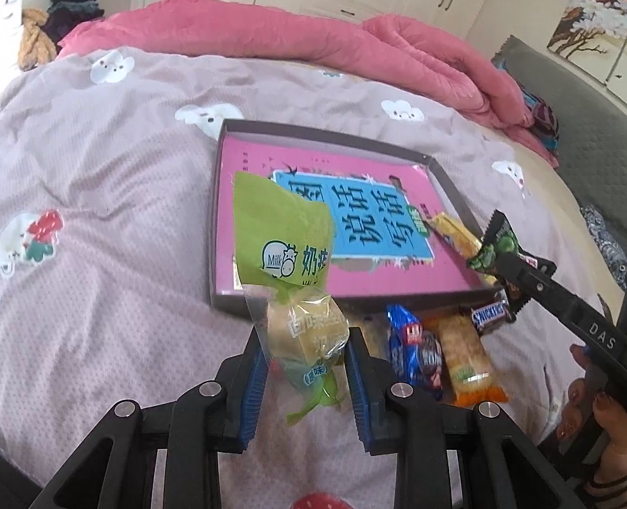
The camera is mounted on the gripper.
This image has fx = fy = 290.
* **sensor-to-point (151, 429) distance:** 6.1 centimeters.
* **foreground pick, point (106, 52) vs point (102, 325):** Point (102, 325).
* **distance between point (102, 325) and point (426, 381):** 22.7 centimeters.
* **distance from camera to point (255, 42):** 54.3 centimeters.
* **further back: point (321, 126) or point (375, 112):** Point (375, 112).
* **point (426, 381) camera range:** 17.8 centimeters.
